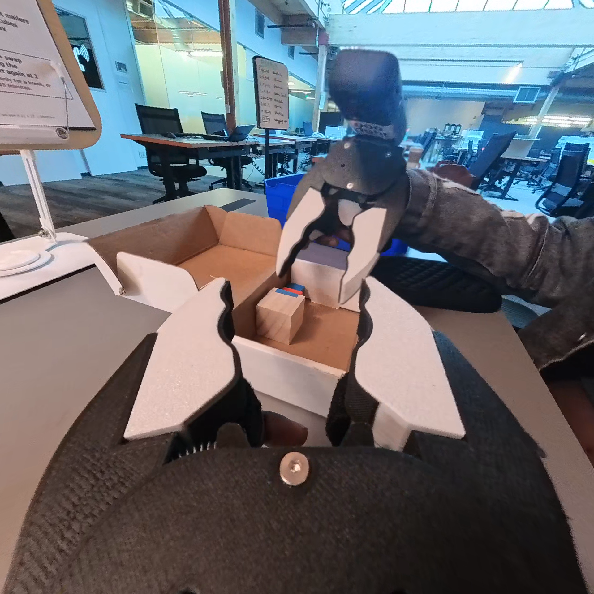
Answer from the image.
- Can you tell how far the white mailer box at 289,363 is from the camera?
- About 17.6 centimeters.
- From the camera, how far is the white sign stand at 41,80?
- Estimated at 31.1 centimeters.
- what is distance of the plain wooden cube at 279,316 to the camera
- Depth: 24.3 centimeters.
